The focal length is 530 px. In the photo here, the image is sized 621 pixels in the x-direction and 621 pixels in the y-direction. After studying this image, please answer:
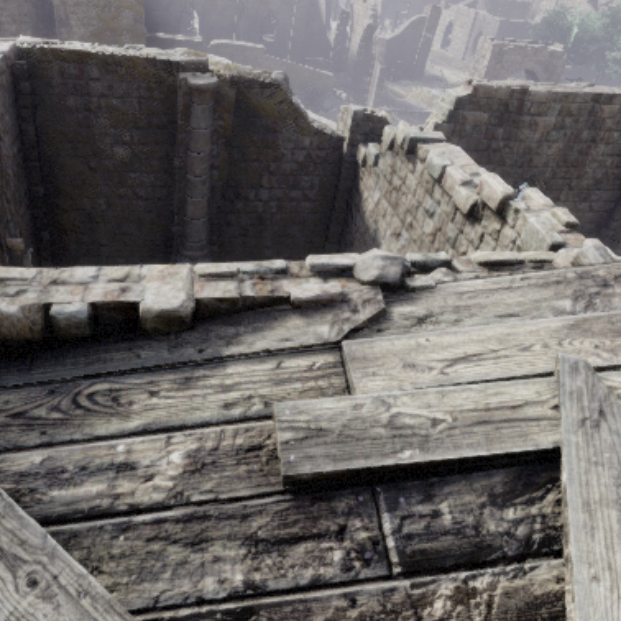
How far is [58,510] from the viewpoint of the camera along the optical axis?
173 inches

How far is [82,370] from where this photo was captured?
17.2ft

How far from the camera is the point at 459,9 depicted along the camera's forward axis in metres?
65.3

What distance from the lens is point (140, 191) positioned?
14.4 m

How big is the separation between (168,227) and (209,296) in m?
10.7

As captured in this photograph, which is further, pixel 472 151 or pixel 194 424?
pixel 472 151

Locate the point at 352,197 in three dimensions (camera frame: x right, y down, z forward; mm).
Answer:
(1203, -3371, 15315)

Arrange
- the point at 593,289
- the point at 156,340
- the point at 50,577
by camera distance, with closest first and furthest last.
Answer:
the point at 50,577 < the point at 156,340 < the point at 593,289

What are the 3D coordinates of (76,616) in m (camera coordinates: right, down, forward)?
(-1.59, 2.04, 3.73)

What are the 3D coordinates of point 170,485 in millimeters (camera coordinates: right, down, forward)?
(-1186, 1430, 4524)

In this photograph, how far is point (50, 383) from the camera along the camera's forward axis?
17.0 feet

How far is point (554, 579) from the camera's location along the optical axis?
4.09m

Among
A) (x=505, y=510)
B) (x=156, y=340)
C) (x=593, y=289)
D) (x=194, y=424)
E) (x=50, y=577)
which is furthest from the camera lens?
(x=593, y=289)

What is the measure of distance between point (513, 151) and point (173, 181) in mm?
10356

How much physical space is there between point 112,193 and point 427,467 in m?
12.6

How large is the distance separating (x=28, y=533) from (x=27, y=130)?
37.9 feet

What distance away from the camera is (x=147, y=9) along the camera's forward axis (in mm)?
42934

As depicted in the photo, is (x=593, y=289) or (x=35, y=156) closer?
(x=593, y=289)

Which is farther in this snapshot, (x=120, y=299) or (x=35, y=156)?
(x=35, y=156)

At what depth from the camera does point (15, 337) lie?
16.6ft

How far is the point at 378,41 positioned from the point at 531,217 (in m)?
40.0

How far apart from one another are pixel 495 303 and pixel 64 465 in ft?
14.7

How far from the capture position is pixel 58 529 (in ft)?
14.1
